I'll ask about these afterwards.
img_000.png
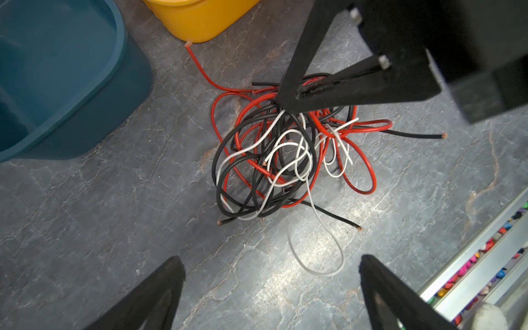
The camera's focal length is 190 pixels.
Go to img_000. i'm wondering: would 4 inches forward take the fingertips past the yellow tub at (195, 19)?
No
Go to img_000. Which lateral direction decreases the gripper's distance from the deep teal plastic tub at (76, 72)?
Left
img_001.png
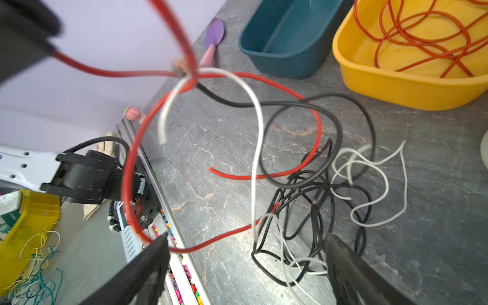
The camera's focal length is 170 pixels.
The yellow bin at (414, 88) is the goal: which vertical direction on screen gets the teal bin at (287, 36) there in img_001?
Down
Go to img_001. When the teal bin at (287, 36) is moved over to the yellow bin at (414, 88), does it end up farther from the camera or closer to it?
Closer
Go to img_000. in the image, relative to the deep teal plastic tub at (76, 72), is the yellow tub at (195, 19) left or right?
Right
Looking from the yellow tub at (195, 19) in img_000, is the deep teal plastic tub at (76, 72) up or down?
Down
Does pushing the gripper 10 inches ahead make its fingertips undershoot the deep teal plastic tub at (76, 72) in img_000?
No
